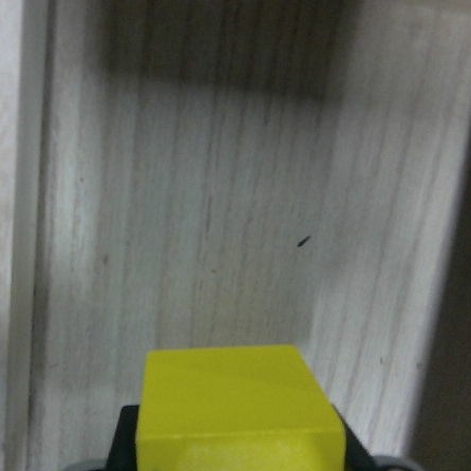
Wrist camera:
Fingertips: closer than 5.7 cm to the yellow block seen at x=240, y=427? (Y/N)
Y
